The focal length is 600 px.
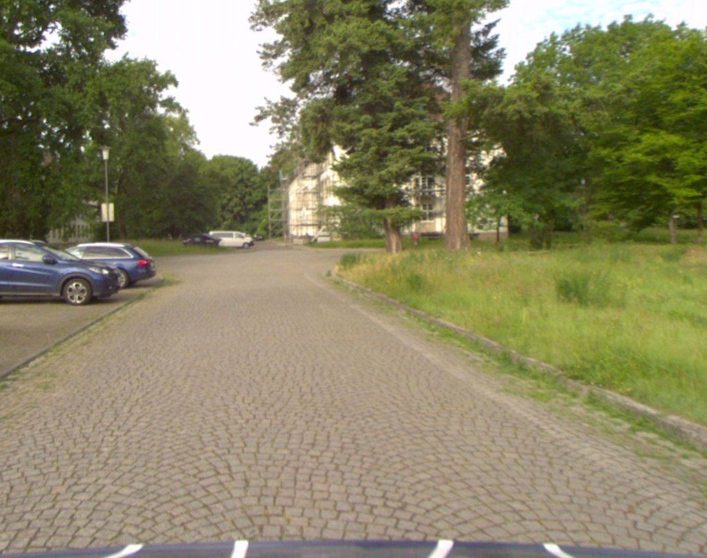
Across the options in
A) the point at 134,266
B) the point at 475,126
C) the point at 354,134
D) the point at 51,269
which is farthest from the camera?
the point at 354,134

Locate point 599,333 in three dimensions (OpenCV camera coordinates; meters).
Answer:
(3.18, 0.72, 9.06)

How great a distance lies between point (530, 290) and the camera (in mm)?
13825

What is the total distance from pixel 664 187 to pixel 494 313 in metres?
29.9

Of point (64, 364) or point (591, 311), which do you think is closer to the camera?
point (64, 364)

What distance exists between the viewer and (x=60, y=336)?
9890 millimetres

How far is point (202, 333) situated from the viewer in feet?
32.6

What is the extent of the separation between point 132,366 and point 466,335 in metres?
5.10

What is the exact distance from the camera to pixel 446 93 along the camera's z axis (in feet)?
95.9

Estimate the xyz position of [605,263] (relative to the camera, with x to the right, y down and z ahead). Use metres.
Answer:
(6.31, -0.46, 17.47)

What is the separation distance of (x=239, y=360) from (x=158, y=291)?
1165cm

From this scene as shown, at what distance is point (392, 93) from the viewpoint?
2524cm

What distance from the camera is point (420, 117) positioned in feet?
87.6

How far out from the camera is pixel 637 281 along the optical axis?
1434 cm

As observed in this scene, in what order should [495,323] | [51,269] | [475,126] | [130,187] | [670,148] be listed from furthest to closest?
1. [130,187]
2. [670,148]
3. [475,126]
4. [51,269]
5. [495,323]

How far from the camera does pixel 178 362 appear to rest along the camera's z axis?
25.1 ft

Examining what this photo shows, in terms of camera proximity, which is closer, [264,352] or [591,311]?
[264,352]

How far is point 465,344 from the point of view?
9.37 metres

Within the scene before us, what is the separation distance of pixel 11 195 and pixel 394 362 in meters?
49.2

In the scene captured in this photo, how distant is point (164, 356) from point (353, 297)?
8.69m

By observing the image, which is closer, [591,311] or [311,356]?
[311,356]

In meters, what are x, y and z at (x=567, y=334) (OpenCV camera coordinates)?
(2.64, 0.70, 8.63)

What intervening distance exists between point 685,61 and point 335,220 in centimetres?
3917
